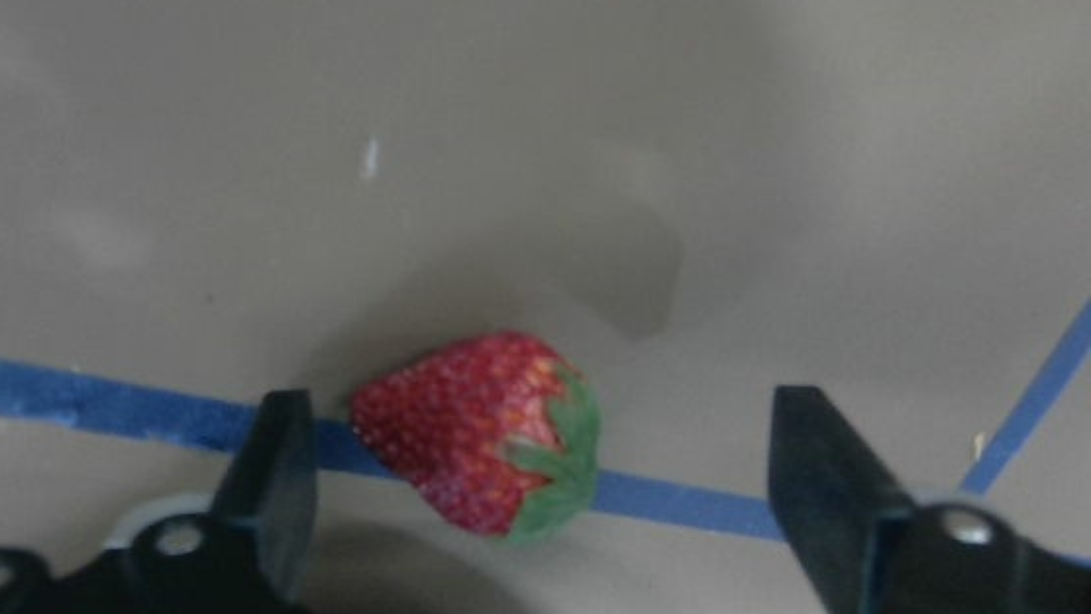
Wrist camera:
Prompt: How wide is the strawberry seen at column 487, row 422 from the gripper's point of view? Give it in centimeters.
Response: About 3.0 centimeters, judging by the image.

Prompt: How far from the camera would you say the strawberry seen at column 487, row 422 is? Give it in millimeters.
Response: The strawberry seen at column 487, row 422 sits about 129 millimeters away.

